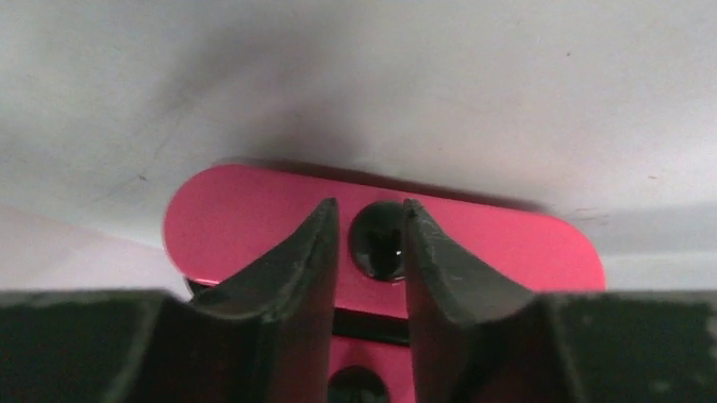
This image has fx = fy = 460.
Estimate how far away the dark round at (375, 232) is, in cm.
16.5
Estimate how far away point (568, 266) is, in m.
0.193
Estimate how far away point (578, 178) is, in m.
0.178
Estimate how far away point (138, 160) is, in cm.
23.7
